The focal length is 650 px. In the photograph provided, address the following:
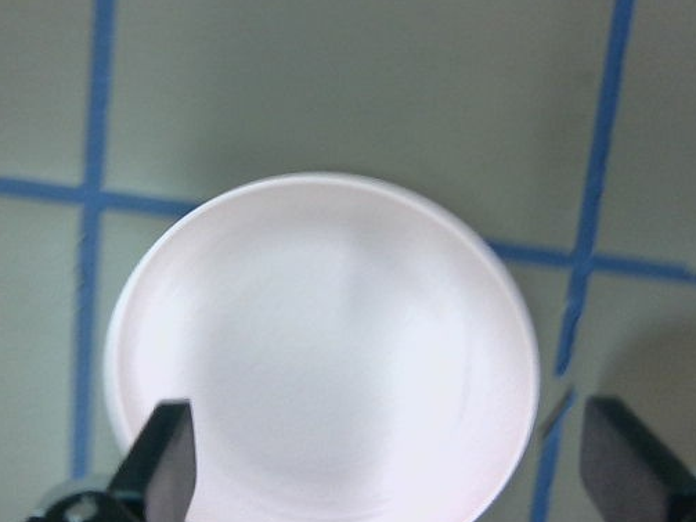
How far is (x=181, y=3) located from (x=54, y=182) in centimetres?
11.7

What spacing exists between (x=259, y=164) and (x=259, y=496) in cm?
18.6

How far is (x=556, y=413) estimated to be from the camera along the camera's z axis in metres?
0.38

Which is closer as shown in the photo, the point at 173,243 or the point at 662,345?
the point at 173,243

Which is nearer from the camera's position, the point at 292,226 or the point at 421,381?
the point at 292,226

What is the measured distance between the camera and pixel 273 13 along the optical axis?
33.8 centimetres

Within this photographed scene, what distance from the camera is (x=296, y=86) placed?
1.130ft

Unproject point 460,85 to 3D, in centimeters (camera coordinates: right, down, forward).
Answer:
(5.9, -9.3, 34.6)

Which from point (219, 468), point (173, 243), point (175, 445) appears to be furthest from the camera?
point (219, 468)

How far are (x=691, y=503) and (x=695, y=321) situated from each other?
0.30 m

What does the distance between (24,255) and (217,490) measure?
0.555ft

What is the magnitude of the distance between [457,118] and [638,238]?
0.12 m

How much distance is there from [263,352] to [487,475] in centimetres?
14.4

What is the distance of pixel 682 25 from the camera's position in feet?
1.13

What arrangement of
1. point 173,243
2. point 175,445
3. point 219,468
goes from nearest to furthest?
point 175,445 → point 173,243 → point 219,468

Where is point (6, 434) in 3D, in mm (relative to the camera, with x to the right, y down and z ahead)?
(-199, 101, 372)

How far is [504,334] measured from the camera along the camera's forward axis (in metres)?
0.36

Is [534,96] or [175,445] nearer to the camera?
[175,445]

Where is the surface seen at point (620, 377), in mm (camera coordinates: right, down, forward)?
(157, 67, 374)

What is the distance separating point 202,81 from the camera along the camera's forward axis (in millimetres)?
342

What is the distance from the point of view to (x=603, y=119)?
0.35 metres

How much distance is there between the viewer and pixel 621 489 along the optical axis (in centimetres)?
12.4

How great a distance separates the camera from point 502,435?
364mm
